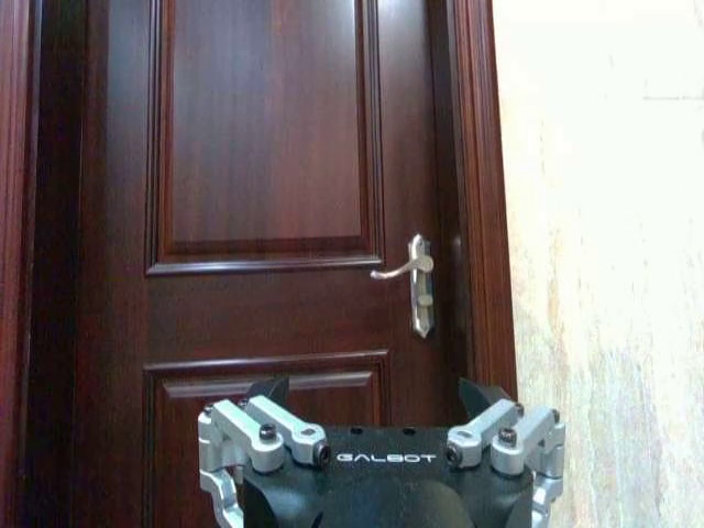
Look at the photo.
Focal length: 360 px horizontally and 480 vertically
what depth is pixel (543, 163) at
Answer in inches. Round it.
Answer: Roughly 25in from the viewpoint.
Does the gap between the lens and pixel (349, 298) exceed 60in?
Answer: Nope
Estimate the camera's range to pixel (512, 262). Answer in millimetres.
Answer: Estimated at 618mm.
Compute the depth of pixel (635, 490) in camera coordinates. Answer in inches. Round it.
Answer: About 24in.
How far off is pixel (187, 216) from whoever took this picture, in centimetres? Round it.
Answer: Around 68cm.
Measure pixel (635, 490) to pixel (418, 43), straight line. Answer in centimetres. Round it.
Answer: Straight line: 73cm.
